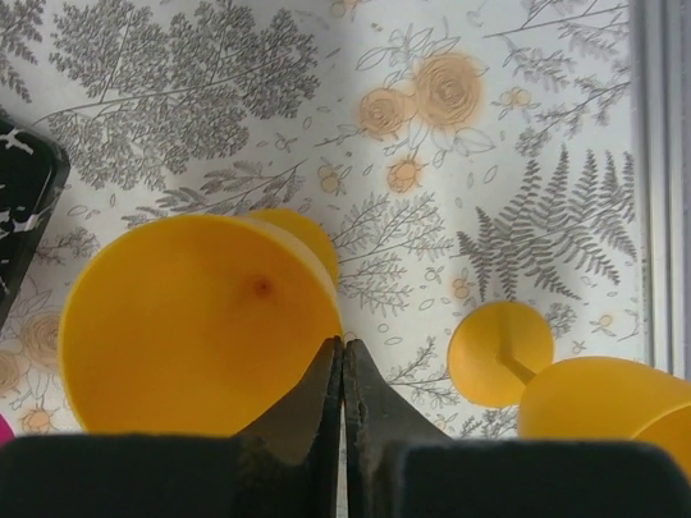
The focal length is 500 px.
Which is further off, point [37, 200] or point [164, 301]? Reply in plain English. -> Between point [37, 200] and point [164, 301], the greater distance from the camera belongs to point [37, 200].
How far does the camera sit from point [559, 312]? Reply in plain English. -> The camera sees point [559, 312] at a depth of 33.4cm.
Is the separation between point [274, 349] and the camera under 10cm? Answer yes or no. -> No
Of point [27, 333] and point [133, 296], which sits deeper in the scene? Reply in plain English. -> Out of point [27, 333] and point [133, 296], the one further from the camera is point [27, 333].
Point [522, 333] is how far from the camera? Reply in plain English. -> Point [522, 333] sits 33.0cm from the camera.
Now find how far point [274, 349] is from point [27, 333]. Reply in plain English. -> The distance from point [27, 333] to point [274, 349] is 19.1cm.
